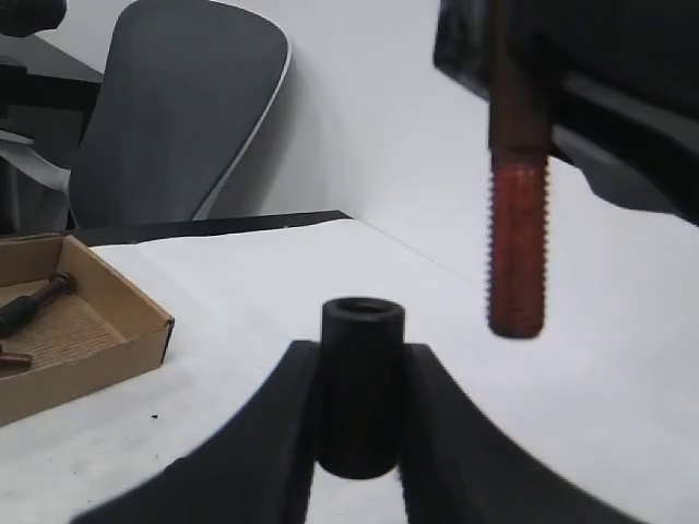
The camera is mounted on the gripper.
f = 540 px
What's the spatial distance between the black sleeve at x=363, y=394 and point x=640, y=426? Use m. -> It comes to 0.523 m.
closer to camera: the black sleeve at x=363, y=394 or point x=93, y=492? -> That's the black sleeve at x=363, y=394.
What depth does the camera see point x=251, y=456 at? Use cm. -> About 7.3 cm from the camera.
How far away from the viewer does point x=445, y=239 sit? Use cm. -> Maybe 77.6 cm.
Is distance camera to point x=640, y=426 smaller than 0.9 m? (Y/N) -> Y
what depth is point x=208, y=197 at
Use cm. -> Maybe 88.7 cm.
